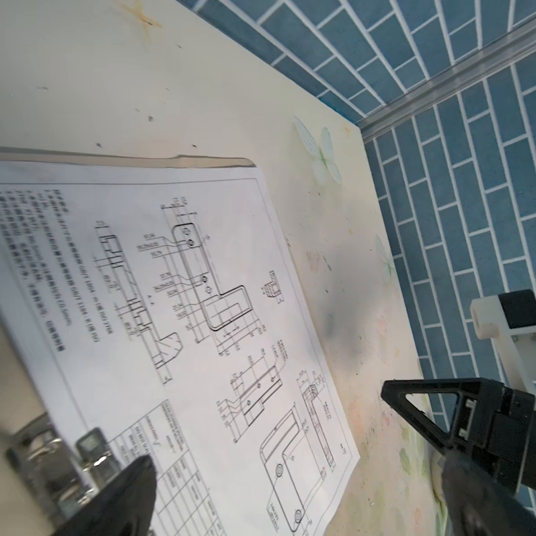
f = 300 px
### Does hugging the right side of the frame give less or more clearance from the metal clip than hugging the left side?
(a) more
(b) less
a

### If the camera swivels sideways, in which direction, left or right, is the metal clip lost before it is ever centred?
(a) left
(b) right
b

